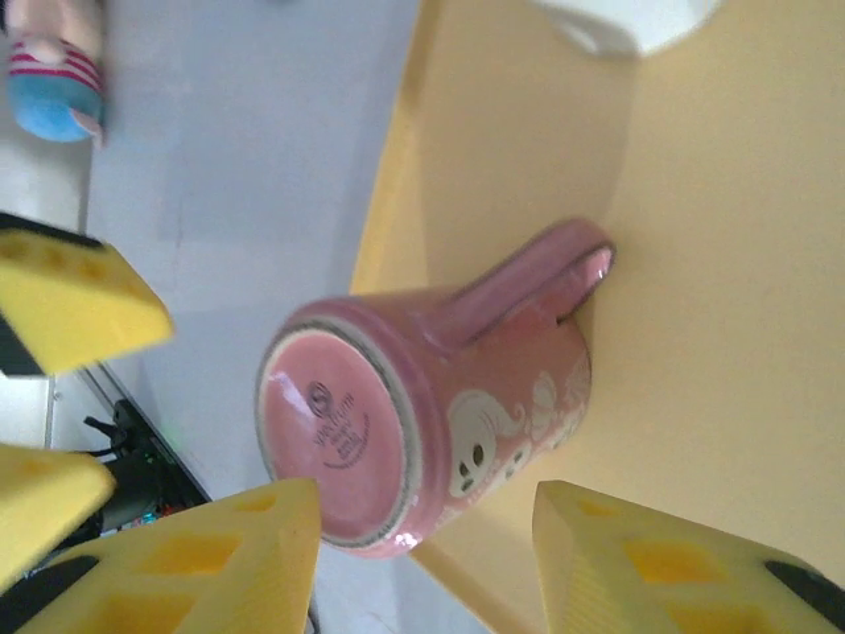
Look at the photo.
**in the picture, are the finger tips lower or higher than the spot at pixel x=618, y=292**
Lower

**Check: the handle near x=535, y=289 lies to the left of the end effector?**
No

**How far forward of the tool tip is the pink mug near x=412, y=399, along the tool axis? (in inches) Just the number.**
2

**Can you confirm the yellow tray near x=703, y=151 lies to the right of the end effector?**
Yes

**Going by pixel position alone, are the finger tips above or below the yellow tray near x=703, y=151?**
Below

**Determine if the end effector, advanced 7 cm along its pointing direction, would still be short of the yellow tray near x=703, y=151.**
Yes

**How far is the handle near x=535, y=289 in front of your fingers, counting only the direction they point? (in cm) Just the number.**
9

